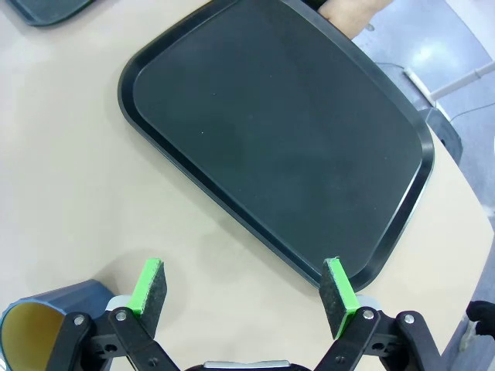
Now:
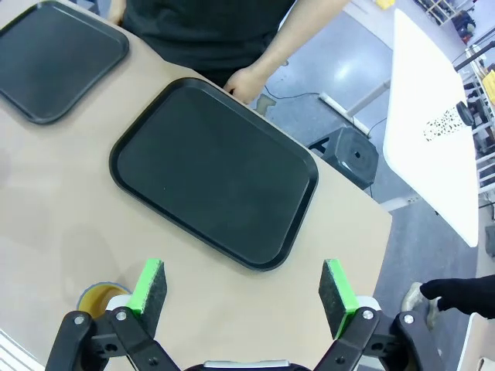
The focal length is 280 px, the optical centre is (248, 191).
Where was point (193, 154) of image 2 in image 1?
[260, 87]
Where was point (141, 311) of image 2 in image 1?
on the gripper
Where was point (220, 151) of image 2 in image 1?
[303, 91]
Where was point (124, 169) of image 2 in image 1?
[143, 96]
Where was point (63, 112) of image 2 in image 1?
[73, 12]
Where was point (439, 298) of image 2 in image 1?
[479, 322]
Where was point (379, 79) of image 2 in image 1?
[465, 68]
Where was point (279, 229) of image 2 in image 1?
[372, 230]
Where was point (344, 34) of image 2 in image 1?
[433, 12]
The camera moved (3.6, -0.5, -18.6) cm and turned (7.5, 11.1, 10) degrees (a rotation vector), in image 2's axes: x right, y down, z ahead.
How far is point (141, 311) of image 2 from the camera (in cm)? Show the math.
Match in image 1: it moves with the camera, so can't triangulate
Depth ≈ 9.6 cm
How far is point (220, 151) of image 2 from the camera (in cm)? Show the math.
Match in image 1: (303, 91)
Lens distortion: too large to triangulate
Depth ≈ 50.0 cm
